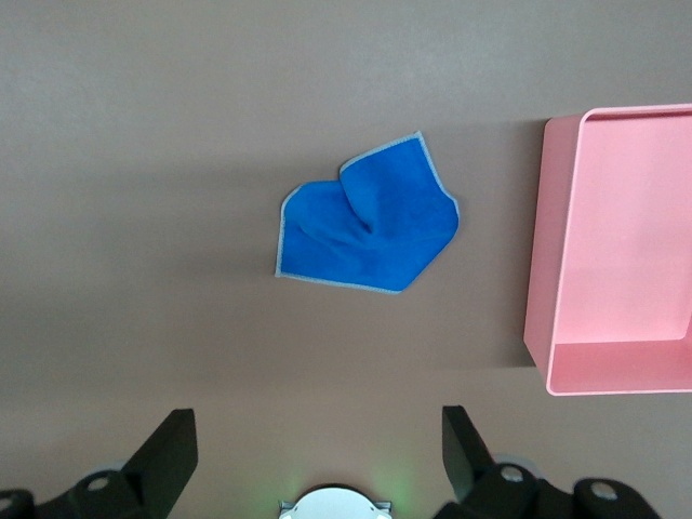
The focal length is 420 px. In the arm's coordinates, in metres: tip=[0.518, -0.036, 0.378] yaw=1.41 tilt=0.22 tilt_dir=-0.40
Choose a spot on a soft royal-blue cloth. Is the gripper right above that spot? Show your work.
Soft royal-blue cloth: pixel (366, 229)
Spot straight below the gripper: (351, 213)
Error right in the image ≈ 0.018 m
Error up in the image ≈ -0.017 m
Image right, in the arm's axes = (cos(yaw), sin(yaw)) = (cos(1.41), sin(1.41)) = (0.160, 0.987)
Image up, in the arm's axes = (-sin(yaw), cos(yaw)) = (-0.987, 0.160)
Move = error right × image right + error up × image up = 0.018 × (0.160, 0.987) + (-0.017) × (-0.987, 0.160) = (0.020, 0.015) m
New position = tip + move = (0.518, -0.036) + (0.020, 0.015) = (0.538, -0.021) m
Length of the move = √(0.020² + 0.015²) = 0.025 m
Lined up (within 0.02 m)? 0.025 ≥ 0.02, so no
